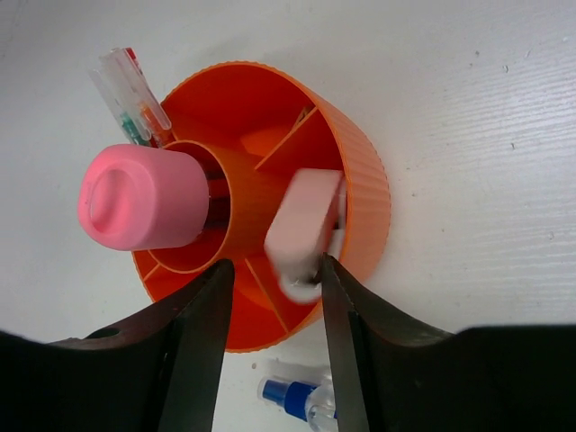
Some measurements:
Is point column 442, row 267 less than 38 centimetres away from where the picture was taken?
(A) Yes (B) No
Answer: A
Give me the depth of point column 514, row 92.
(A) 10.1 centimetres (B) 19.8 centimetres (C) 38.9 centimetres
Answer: B
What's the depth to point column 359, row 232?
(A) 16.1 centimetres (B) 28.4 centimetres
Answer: A
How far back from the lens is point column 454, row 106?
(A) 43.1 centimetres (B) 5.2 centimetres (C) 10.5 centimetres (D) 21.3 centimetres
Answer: D
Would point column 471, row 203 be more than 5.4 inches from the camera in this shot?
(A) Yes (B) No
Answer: A
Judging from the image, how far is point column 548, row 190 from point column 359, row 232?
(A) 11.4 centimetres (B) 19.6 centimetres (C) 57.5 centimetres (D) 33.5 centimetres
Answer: A
